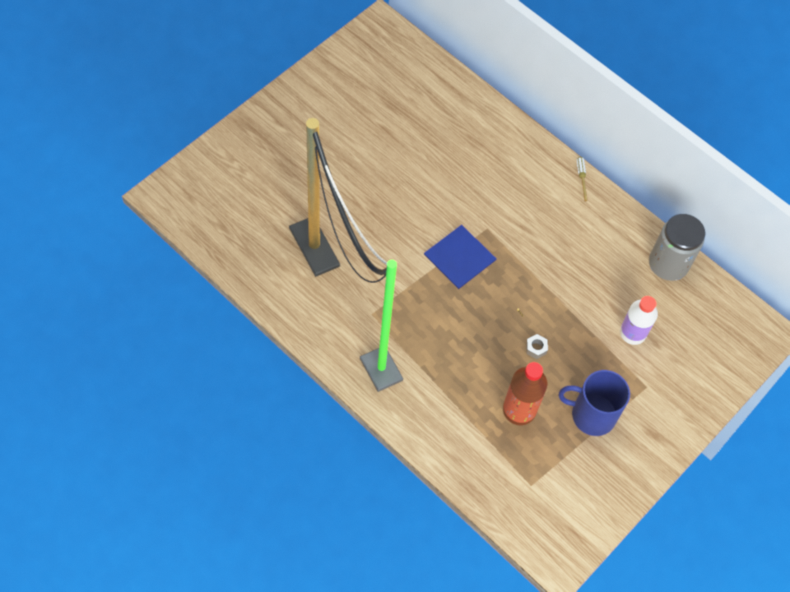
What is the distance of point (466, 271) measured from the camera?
2.460m

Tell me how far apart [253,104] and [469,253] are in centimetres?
57.9

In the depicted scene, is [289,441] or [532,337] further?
[289,441]

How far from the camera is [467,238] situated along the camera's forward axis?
8.188 ft

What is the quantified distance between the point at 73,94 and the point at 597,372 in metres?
2.023

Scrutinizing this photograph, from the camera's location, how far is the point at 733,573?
9.967ft

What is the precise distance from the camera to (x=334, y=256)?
2.451m

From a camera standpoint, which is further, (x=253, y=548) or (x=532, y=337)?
(x=253, y=548)

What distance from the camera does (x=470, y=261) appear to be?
2471 mm

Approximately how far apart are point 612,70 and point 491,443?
180.2 cm

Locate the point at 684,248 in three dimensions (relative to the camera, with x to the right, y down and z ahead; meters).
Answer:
(0.560, -0.092, 2.367)

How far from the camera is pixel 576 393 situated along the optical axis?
235.7 cm

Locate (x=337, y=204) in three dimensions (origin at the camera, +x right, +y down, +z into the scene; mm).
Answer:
(-100, -161, 2141)

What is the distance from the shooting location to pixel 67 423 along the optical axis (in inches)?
123.17

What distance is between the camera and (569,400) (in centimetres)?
231.7

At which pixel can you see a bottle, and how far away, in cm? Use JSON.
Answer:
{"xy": [638, 321], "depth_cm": 233.1}

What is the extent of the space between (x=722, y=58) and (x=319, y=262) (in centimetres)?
189.8

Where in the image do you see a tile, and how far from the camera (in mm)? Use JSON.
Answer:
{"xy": [460, 256], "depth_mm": 2475}
